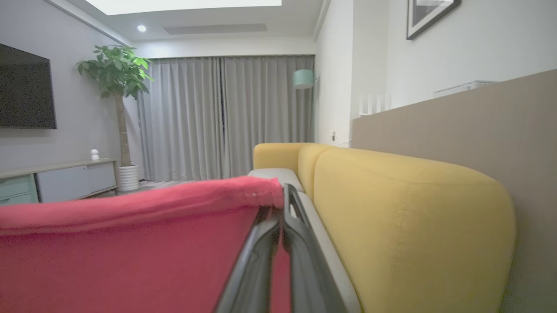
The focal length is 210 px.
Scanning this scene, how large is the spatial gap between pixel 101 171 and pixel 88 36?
1.748 meters

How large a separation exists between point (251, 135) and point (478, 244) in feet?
11.086

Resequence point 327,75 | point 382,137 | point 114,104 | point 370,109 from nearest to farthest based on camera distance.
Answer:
point 382,137, point 370,109, point 327,75, point 114,104

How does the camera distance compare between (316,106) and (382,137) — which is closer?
(382,137)

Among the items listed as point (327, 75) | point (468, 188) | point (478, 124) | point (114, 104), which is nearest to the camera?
point (468, 188)

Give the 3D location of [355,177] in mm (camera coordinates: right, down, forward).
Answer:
(254, 13, 710)

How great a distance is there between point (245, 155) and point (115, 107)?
1936 mm

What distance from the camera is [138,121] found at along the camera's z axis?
3.543 m

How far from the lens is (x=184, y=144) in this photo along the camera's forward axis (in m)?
3.626

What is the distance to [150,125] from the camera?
3579 mm

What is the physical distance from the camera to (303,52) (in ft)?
10.989

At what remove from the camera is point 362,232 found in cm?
59.4

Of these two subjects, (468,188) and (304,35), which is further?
(304,35)

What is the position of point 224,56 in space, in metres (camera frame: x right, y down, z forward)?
(-0.864, -1.873, 3.384)

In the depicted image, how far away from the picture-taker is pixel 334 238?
0.880 m

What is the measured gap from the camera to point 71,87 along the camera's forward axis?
2.339m

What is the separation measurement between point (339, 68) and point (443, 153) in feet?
5.049

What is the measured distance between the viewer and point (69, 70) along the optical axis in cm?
231.3

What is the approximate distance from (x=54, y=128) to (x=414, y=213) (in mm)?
3108

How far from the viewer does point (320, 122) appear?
2971mm

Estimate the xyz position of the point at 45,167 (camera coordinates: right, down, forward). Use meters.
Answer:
(-2.175, -0.057, 1.906)

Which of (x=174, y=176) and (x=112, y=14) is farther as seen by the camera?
(x=174, y=176)

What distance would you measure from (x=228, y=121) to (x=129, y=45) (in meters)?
1.998
